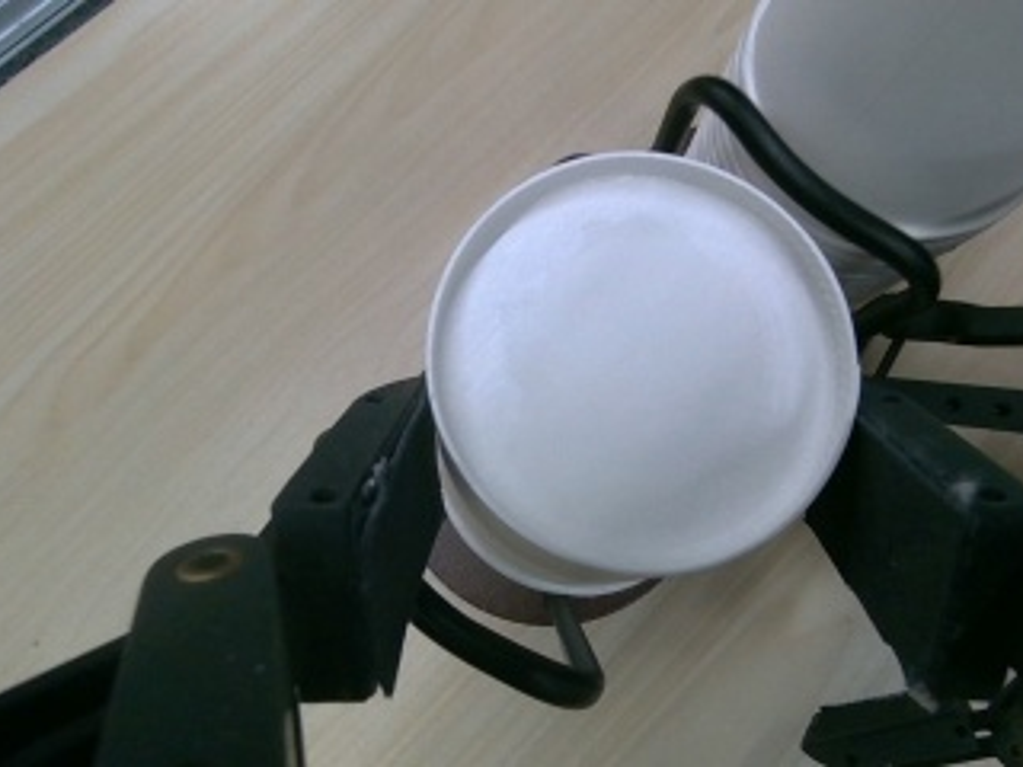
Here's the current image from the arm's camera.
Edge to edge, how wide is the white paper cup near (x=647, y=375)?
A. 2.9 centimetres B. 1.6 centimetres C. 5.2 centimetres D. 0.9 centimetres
C. 5.2 centimetres
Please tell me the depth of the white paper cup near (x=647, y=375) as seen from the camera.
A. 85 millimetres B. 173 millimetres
A. 85 millimetres
